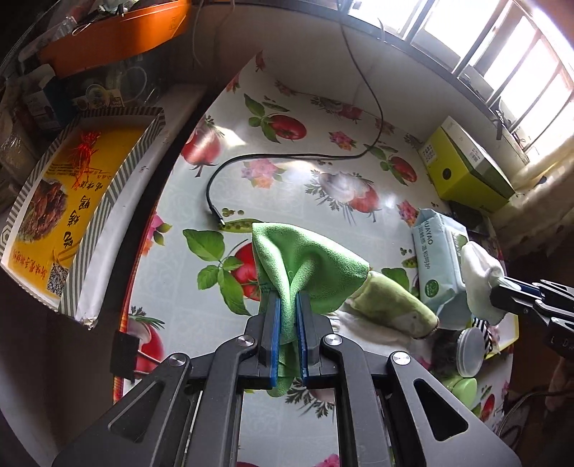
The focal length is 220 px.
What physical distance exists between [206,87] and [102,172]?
0.971 ft

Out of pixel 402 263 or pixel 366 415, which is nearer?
pixel 366 415

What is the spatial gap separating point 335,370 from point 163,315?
7.41 inches

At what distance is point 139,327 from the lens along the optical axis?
17.6 cm

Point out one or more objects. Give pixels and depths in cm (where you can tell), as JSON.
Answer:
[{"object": "black cable", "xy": [287, 156]}, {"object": "printed tray", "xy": [72, 201]}, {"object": "green cloth", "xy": [305, 262], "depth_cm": 12.9}]

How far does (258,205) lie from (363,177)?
187 mm

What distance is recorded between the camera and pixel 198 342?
0.618 ft

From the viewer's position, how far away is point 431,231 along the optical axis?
26.6 centimetres

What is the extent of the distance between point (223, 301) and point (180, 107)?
0.36 metres

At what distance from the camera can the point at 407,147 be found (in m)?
0.44

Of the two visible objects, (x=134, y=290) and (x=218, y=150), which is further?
(x=218, y=150)

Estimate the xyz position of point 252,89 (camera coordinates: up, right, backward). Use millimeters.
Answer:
(273, -60, -326)

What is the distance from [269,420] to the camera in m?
0.17

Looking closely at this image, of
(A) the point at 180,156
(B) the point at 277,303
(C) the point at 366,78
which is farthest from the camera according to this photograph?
(C) the point at 366,78

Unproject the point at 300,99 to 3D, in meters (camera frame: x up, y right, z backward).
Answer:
(0.302, 0.031, -0.401)

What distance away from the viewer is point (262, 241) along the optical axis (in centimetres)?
13.0

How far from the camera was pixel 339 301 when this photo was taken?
13.2 cm

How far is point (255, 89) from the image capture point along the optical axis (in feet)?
1.09
